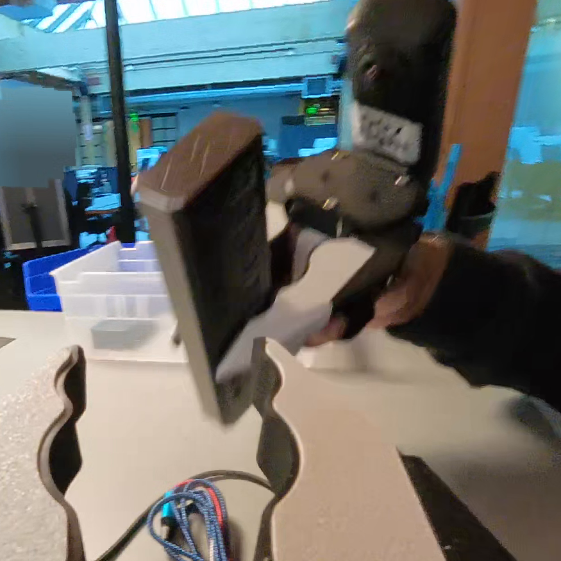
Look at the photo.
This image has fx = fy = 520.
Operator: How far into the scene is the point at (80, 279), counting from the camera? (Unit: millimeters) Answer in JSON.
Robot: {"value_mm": 527}
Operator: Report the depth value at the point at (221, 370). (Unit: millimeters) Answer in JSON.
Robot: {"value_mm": 244}
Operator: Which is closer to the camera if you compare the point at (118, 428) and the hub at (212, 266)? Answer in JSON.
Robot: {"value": "hub at (212, 266)"}
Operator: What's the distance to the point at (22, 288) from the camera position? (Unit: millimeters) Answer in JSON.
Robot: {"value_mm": 2167}
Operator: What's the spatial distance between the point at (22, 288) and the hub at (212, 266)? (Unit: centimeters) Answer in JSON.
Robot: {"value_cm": 226.3}
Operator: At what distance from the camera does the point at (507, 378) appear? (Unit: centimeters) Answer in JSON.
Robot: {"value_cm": 40.7}
